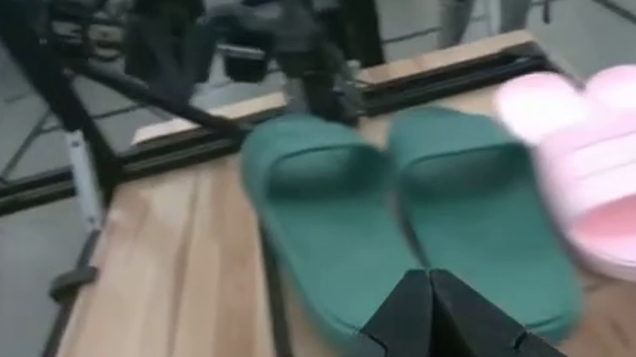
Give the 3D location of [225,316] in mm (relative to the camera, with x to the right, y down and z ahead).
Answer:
(-101, 155, 559)

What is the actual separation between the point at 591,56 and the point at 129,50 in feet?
8.32

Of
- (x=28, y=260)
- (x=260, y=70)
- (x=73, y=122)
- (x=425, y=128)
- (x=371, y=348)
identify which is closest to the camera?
(x=371, y=348)

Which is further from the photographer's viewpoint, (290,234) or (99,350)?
(99,350)

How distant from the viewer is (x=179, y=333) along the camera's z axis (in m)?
0.56

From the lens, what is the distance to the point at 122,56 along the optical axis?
0.47m

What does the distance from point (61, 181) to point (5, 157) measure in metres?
2.53

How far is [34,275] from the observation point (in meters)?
2.11

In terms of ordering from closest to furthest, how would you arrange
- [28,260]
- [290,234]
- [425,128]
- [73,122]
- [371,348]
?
1. [371,348]
2. [290,234]
3. [425,128]
4. [73,122]
5. [28,260]

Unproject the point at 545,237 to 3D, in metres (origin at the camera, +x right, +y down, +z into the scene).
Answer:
(0.148, 0.038, 0.302)

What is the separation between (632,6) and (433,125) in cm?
305.3

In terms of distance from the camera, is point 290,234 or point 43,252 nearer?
point 290,234

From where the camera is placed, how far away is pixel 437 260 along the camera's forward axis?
1.039ft

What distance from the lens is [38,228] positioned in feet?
7.79

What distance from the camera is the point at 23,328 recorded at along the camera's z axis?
1.87 meters

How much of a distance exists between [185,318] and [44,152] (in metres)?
2.77

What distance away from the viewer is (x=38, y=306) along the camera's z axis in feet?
6.42

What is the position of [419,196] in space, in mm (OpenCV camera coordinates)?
(74, 13, 351)

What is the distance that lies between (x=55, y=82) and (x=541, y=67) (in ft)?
2.42

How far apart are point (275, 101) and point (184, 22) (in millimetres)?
493

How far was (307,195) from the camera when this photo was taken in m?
0.37

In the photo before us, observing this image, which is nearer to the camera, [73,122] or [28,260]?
[73,122]

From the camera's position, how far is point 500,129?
35.0 cm
